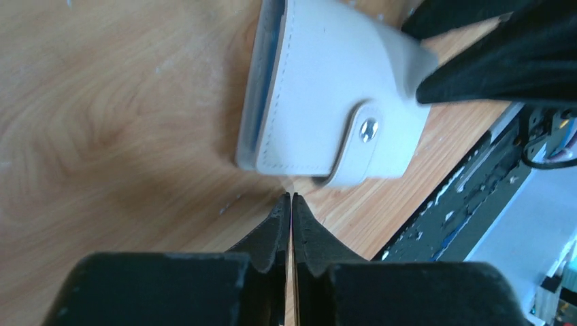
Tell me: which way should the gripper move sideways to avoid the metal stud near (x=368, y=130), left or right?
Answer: Left.
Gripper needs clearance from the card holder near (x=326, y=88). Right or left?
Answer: Left.
